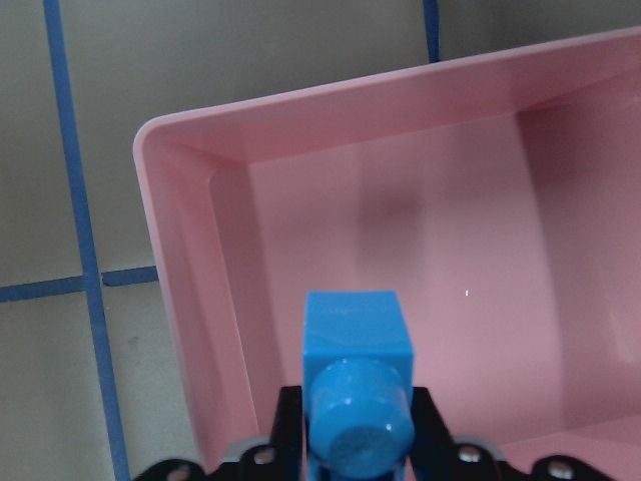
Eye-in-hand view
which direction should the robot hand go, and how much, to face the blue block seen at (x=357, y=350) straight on Left by 0.002 metres, up by 0.029 metres
